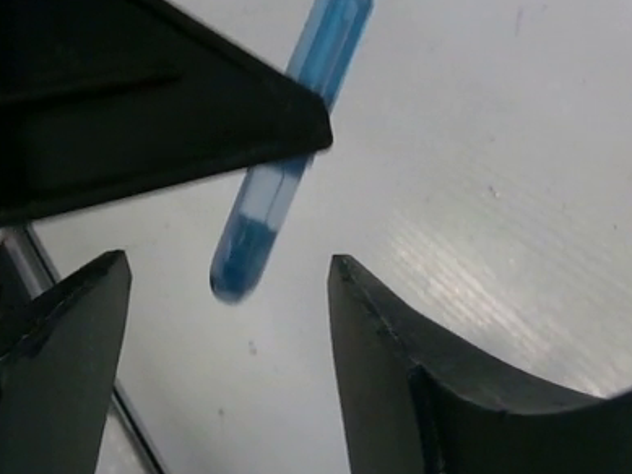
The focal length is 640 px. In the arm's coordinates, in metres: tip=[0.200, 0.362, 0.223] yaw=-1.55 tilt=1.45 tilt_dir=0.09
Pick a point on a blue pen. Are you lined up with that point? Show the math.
Blue pen: at (341, 7)
Going straight down, the gripper lands at: (239, 280)
Gap right in the picture ≈ 0.040 m
Gap up in the picture ≈ 0.051 m
Picture right, in the arm's axes = (cos(yaw), sin(yaw)) = (cos(-1.55), sin(-1.55)) = (0.021, -1.000)
Picture up, in the arm's axes = (-sin(yaw), cos(yaw)) = (1.000, 0.021)
Move = gap right × picture right + gap up × picture up = 0.040 × (0.021, -1.000) + 0.051 × (1.000, 0.021) = (0.052, -0.039) m
New position = tip + move = (0.200, 0.362) + (0.052, -0.039) = (0.252, 0.323) m
Distance to move = √(0.052² + (-0.039)²) = 0.065 m
Lined up (within 0.02 m)? 0.065 ≥ 0.02, so no
